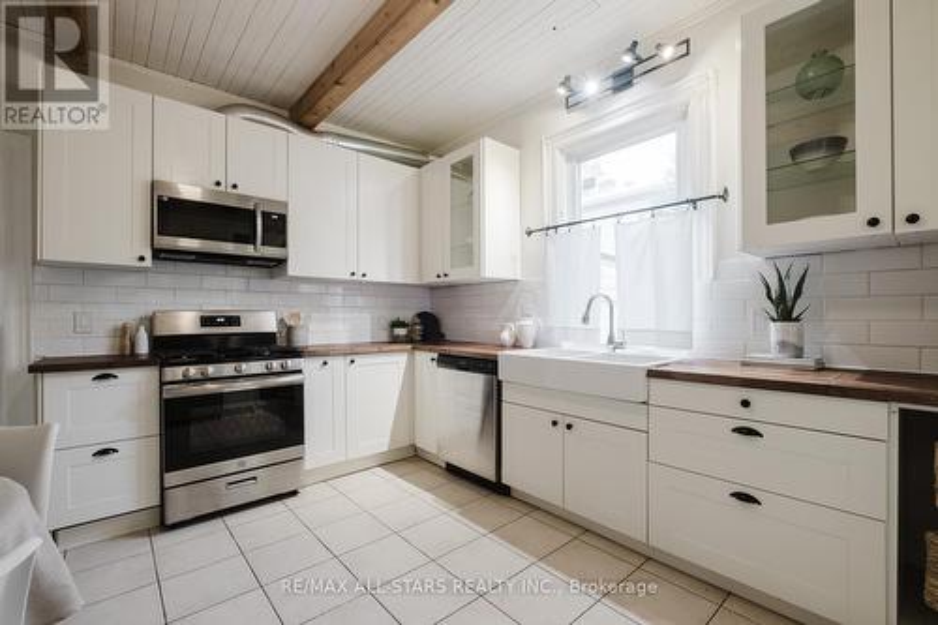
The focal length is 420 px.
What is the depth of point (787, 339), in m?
1.874
